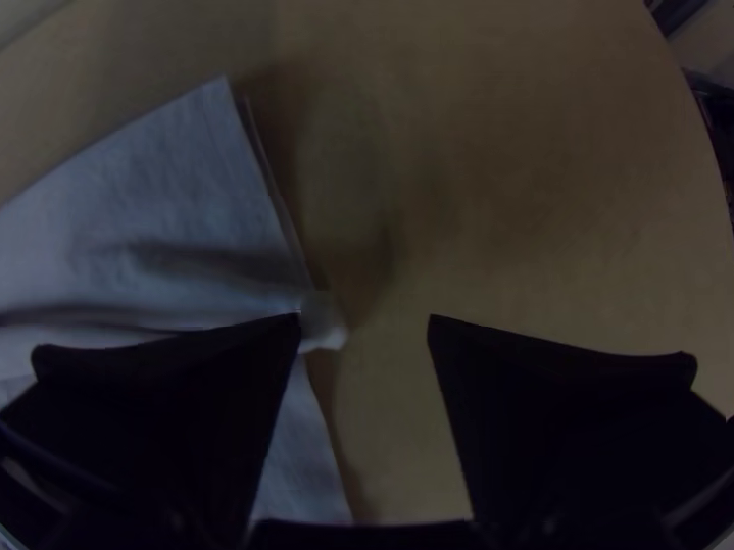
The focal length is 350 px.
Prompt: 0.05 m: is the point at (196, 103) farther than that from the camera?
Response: Yes

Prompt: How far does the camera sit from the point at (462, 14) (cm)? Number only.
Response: 15.0

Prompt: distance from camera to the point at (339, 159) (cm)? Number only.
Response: 14.2

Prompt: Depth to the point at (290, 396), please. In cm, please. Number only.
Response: 13.6

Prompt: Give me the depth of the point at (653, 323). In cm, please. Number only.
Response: 15.1

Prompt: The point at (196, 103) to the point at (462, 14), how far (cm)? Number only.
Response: 14.9

